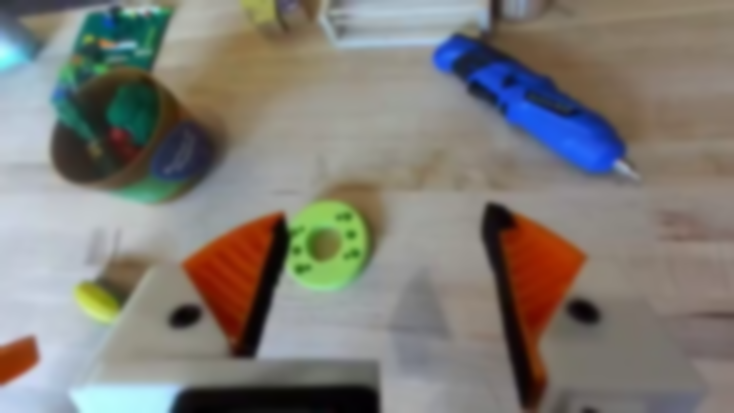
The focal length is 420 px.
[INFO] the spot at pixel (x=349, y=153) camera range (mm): 472
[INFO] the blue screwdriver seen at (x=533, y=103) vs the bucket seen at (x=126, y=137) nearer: blue screwdriver
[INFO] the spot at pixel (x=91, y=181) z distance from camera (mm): 452
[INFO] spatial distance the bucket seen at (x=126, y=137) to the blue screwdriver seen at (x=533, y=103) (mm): 436
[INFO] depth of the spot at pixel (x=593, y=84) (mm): 428
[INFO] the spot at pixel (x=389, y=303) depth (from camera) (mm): 404
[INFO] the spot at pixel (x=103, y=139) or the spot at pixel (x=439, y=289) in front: spot at pixel (x=439, y=289)
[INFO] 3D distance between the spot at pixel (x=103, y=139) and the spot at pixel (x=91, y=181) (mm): 51
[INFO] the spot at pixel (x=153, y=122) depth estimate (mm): 441
